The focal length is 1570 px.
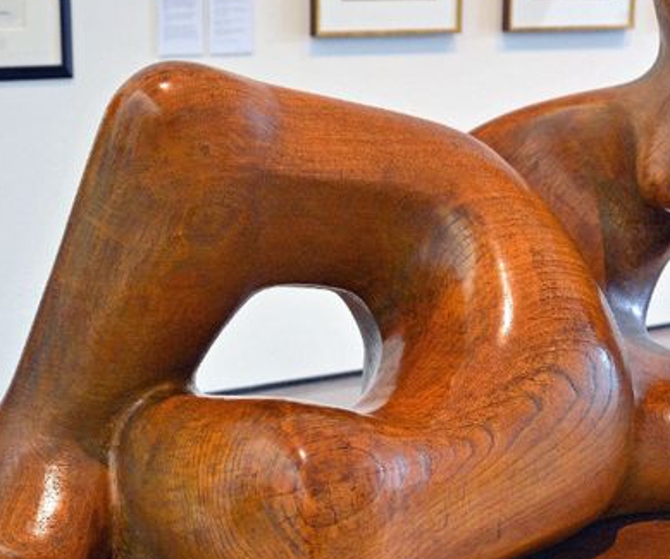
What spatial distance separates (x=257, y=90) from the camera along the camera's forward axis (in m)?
1.14

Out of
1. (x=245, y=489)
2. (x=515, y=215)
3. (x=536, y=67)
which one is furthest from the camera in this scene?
(x=536, y=67)

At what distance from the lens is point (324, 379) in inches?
157

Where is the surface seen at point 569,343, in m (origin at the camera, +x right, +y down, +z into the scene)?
(0.17, 0.05, 1.16)

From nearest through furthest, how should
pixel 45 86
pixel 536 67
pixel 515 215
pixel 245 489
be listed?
pixel 245 489, pixel 515 215, pixel 45 86, pixel 536 67

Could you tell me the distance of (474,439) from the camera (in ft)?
3.62

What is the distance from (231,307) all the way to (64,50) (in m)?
2.40

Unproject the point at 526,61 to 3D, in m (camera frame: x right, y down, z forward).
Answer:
(0.51, -0.58, 4.19)

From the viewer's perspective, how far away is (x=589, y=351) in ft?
3.85

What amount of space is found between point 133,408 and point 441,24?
295 centimetres

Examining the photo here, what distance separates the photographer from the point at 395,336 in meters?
1.23

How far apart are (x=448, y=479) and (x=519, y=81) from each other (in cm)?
320

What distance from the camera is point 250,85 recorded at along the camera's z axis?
1141mm

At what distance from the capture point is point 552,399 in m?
1.14

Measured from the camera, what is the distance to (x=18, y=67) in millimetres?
3419

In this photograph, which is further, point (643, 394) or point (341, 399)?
point (341, 399)

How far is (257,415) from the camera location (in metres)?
1.05

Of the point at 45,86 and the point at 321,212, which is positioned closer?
the point at 321,212

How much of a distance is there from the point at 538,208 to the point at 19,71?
238cm

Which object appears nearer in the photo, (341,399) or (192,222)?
(192,222)

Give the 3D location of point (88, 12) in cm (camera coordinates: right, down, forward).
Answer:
(-54, -58, 349)

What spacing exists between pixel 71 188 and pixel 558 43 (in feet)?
4.77

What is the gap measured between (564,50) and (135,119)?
3301 mm
